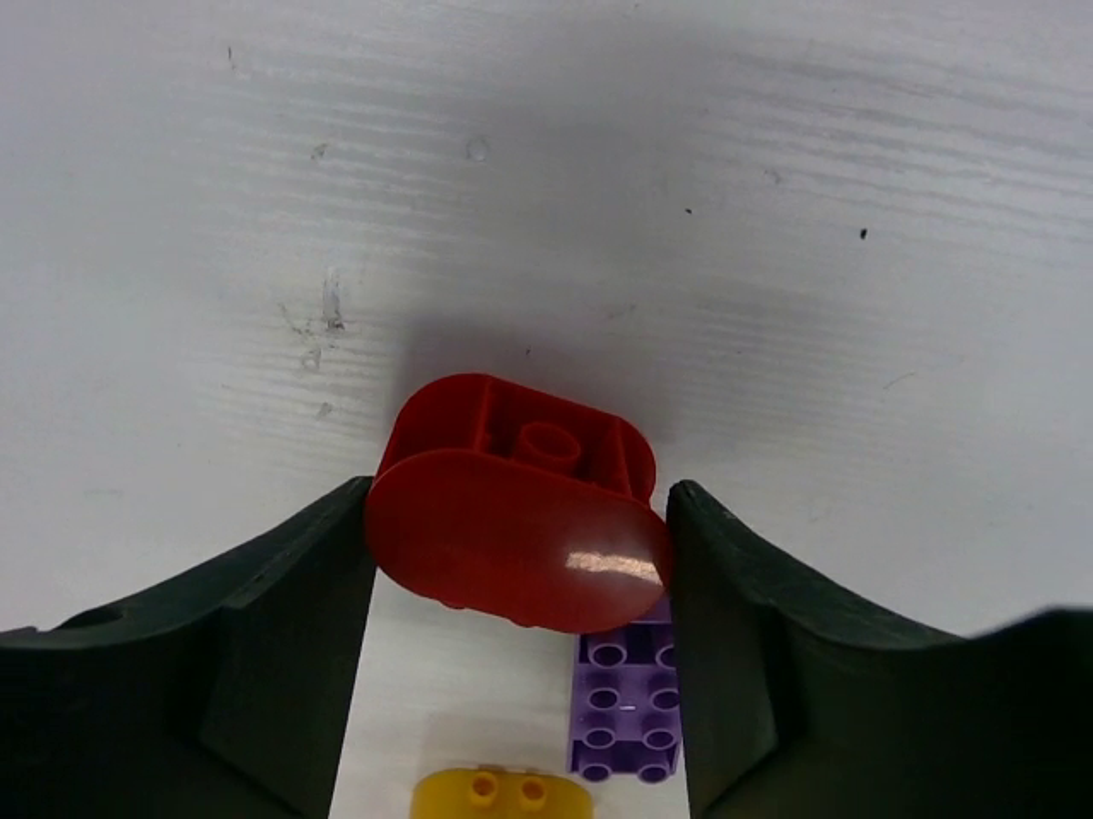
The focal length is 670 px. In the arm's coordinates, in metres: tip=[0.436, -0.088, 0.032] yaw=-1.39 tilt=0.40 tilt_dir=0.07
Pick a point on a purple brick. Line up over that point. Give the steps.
Purple brick: pixel (624, 708)
Spot straight below the gripper: (514, 495)
Gap right in the picture ~ 0.027 m
Gap up in the picture ~ -0.061 m
Picture right, in the arm's axes = (cos(yaw), sin(yaw)) = (cos(-1.39), sin(-1.39)) = (0.180, -0.984)
Picture up, in the arm's axes = (-sin(yaw), cos(yaw)) = (0.984, 0.180)
Move = gap right * picture right + gap up * picture up = 0.027 * (0.180, -0.984) + (-0.061) * (0.984, 0.180) = (-0.055, -0.038) m
New position = tip + move = (0.436, -0.088) + (-0.055, -0.038) = (0.381, -0.126) m
Length of the move = sqrt((-0.055)**2 + (-0.038)**2) = 0.067 m
Lined up before the move (within 0.02 m)? 0.067 >= 0.02, so no
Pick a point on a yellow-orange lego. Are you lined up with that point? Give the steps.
Yellow-orange lego: pixel (487, 792)
Spot straight below the gripper: (514, 495)
Gap right in the picture ~ -0.010 m
Gap up in the picture ~ -0.120 m
Picture right, in the arm's axes = (cos(yaw), sin(yaw)) = (cos(-1.39), sin(-1.39)) = (0.180, -0.984)
Picture up, in the arm's axes = (-sin(yaw), cos(yaw)) = (0.984, 0.180)
Move = gap right * picture right + gap up * picture up = -0.010 * (0.180, -0.984) + (-0.120) * (0.984, 0.180) = (-0.120, -0.012) m
New position = tip + move = (0.436, -0.088) + (-0.120, -0.012) = (0.316, -0.100) m
Length of the move = sqrt((-0.120)**2 + (-0.012)**2) = 0.121 m
Lined up (within 0.02 m)? 0.121 >= 0.02, so no
